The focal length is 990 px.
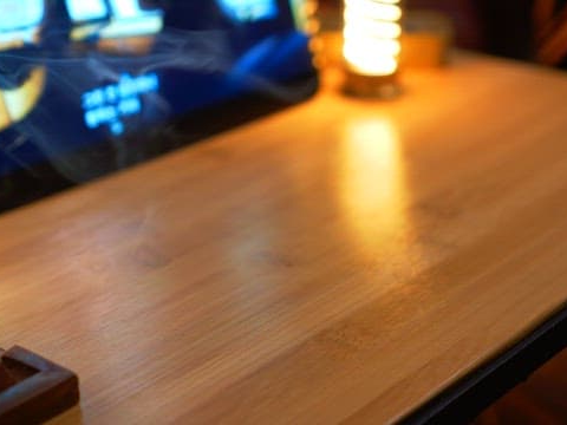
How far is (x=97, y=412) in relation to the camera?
0.65 meters

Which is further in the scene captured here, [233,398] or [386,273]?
[386,273]

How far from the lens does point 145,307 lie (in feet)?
2.52

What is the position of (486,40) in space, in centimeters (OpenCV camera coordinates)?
(33, -28, 163)

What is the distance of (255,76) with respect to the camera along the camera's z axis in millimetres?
1051

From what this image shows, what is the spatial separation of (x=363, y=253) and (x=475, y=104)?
0.41 meters

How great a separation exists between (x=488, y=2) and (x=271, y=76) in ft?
2.19

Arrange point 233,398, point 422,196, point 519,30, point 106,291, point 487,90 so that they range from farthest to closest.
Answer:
point 519,30 → point 487,90 → point 422,196 → point 106,291 → point 233,398

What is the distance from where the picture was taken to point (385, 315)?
747 mm

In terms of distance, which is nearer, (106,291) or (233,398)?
(233,398)

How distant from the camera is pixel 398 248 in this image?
0.85 metres

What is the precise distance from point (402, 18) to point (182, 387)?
75 cm

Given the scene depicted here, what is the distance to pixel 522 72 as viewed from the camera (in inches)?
50.8

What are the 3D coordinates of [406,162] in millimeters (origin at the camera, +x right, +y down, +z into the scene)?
(128, -52, 1034)

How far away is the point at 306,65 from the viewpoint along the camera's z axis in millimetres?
1106

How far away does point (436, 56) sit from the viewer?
4.27 feet

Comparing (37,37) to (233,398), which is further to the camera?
(37,37)

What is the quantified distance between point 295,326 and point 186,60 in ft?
1.17

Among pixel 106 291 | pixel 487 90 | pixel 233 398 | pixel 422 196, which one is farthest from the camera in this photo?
pixel 487 90

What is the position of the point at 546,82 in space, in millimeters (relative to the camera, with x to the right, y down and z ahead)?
(331, -164, 1249)

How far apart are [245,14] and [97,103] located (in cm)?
20

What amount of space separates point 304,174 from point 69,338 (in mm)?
356

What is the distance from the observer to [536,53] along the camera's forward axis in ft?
4.76
